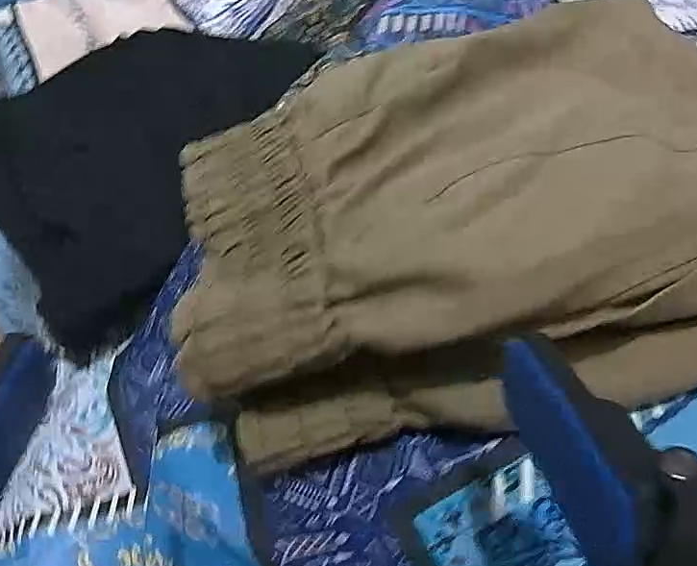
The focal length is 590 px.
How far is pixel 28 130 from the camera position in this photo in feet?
1.37

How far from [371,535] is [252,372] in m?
0.06

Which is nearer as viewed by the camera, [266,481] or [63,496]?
[266,481]

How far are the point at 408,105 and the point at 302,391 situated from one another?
0.13 meters

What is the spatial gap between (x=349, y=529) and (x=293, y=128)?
0.560 feet

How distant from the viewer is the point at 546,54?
0.935 feet

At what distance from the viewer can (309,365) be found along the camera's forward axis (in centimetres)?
17.8

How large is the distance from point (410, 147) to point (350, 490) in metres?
0.13

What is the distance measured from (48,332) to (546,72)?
0.31 meters

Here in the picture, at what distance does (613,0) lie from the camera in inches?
15.92

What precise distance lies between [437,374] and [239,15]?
1.480 ft

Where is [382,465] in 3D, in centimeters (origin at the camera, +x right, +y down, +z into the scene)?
(1.2, 5.9, 18.6)

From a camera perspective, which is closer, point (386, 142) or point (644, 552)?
point (644, 552)

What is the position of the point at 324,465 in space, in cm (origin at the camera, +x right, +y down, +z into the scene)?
(-0.7, 6.2, 19.4)

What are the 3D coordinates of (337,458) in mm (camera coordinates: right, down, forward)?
(-2, 59, 193)

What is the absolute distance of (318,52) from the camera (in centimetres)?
38.2

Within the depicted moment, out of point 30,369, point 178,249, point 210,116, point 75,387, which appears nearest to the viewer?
point 30,369

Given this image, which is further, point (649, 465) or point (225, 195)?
point (225, 195)

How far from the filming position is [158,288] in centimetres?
33.8

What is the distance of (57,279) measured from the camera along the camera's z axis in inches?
13.39

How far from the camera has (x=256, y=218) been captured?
0.23 m

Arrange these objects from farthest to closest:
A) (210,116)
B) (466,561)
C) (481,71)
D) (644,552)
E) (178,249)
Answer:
(210,116), (178,249), (481,71), (466,561), (644,552)

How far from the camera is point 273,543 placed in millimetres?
175
